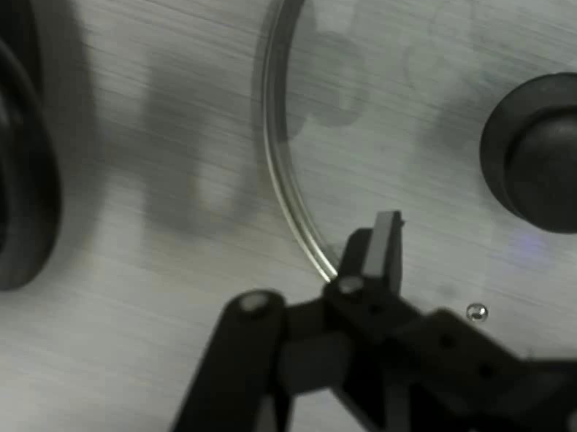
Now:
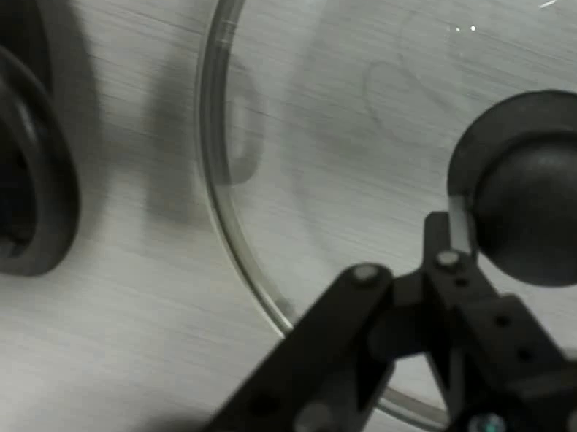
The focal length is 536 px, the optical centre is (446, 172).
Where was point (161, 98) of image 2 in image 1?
[162, 93]
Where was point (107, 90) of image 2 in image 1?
[102, 83]
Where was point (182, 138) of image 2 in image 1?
[186, 137]
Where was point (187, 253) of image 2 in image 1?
[189, 265]
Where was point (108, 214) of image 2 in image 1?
[103, 222]
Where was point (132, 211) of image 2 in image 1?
[129, 217]
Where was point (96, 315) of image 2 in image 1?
[89, 334]
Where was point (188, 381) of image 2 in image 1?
hidden
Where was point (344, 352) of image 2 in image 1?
on the gripper
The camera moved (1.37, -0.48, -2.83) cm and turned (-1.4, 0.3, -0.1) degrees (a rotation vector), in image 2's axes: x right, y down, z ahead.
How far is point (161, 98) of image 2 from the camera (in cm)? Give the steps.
Same point in image 1: (162, 93)
Lens distortion: small
With the camera's turn undone = (162, 93) rotated by (1.4, -0.3, 0.1) degrees = (157, 79)
Parallax in y = 79 - 98 = -19 px
Pixels from centre = 79 - 172 = -93 px
Depth = (focal length · move down - pixels from centre · move ahead) / parallax = (536 · (-0.48) - (-93) · (-2.83)) / (-19) = (-257.28 - 263.19) / (-19) = -520.47 / (-19) = 27.4 cm
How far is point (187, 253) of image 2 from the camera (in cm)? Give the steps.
Same point in image 1: (189, 265)
Lens distortion: small
With the camera's turn undone = (189, 265) rotated by (1.4, -0.3, 0.1) degrees = (186, 251)
Parallax in y = 251 - 253 = -2 px, too small to triangulate
Depth ≈ 30.5 cm
